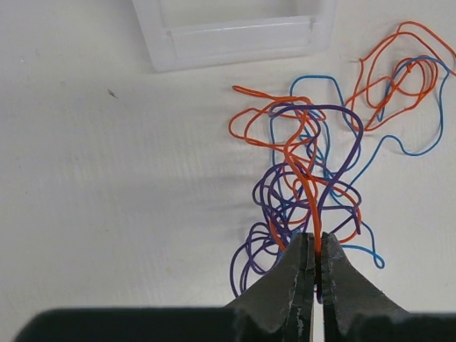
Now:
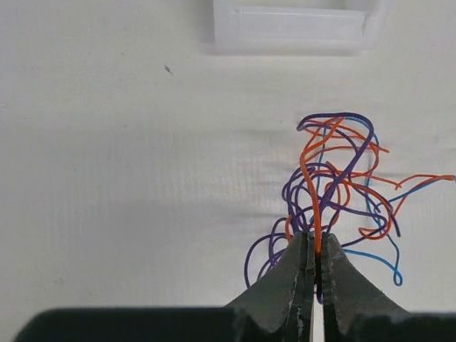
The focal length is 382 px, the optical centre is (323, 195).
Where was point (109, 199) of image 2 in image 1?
[71, 231]
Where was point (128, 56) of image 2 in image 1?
[68, 85]
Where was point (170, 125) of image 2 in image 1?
[122, 151]
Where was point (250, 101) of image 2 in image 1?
[202, 116]
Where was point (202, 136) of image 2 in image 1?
[156, 158]
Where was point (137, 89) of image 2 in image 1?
[83, 119]
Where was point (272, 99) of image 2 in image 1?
[225, 112]
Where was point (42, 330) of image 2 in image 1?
on the gripper
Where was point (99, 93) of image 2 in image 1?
[44, 127]
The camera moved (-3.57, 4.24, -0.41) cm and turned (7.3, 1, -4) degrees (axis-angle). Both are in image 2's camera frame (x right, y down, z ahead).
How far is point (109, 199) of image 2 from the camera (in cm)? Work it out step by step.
In image 1: (71, 231)
Lens distortion: small
With the camera's turn undone = (71, 231) rotated by (-7.3, -1, 4) degrees = (53, 263)
Disparity in y = 263 − 199 = 64 px
Pixels from centre = 263 − 195 = 68 px
Depth = (focal length × move down − pixels from centre × move ahead) / disparity = (382 × 4.24 − 68 × (-0.41)) / 64 = (1619.68 − (-27.88)) / 64 = 1647.56 / 64 = 25.7 cm
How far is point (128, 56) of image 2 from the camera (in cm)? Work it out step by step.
In image 1: (68, 85)
Lens distortion: small
With the camera's turn undone = (68, 85) rotated by (-7.3, -1, 4) degrees = (73, 118)
Disparity in y = 118 − 56 = 62 px
Pixels from centre = 118 − 195 = -77 px
Depth = (focal length × move down − pixels from centre × move ahead) / disparity = (382 × 4.24 − (-77) × (-0.41)) / 62 = (1619.68 − 31.57) / 62 = 1588.11 / 62 = 25.6 cm
